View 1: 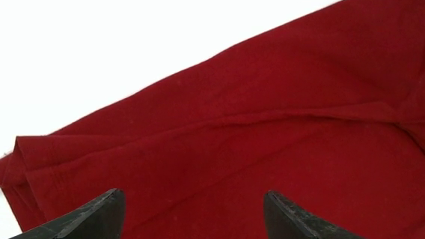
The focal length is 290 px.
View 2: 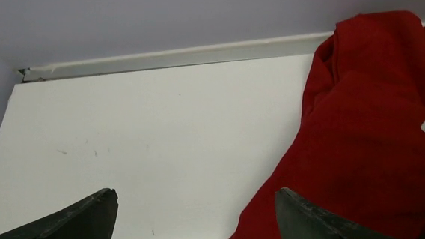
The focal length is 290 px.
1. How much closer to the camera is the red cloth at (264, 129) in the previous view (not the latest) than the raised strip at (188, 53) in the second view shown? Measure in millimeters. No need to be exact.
142 millimeters.
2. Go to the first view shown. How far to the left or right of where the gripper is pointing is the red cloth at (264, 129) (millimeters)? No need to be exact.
Right 69 millimeters.
